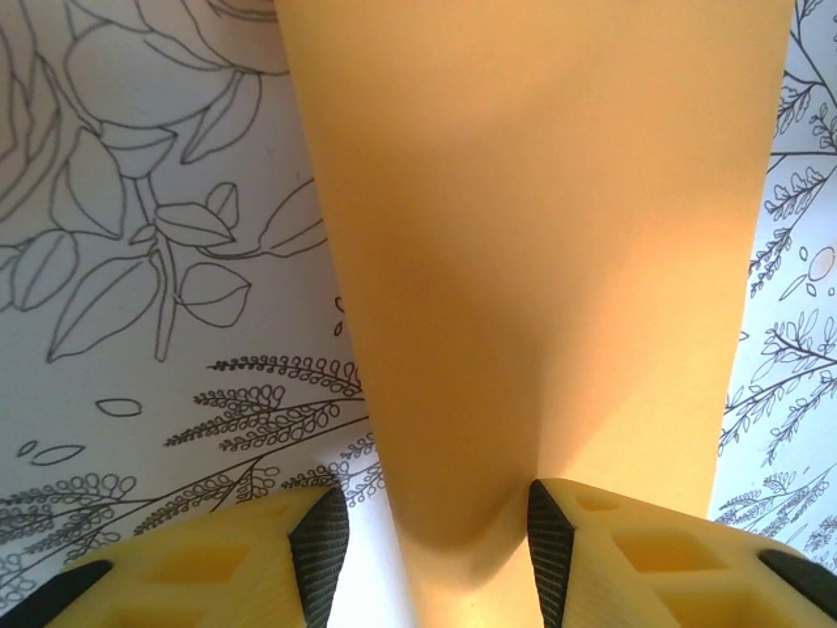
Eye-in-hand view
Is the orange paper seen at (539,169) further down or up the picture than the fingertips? up
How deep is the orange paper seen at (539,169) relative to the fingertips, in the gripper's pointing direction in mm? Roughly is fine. 12
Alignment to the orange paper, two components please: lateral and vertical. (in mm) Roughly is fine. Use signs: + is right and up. (16, 58)
